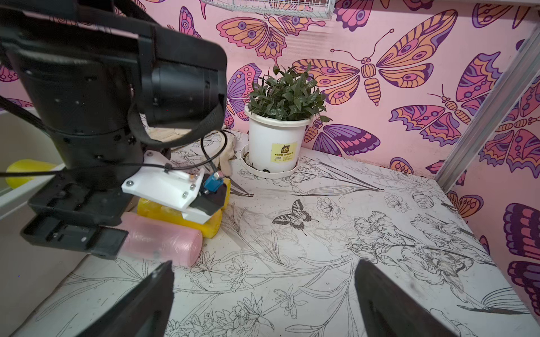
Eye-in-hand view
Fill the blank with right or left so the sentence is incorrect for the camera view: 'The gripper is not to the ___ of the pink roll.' Right.
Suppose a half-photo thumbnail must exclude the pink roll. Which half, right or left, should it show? Right.
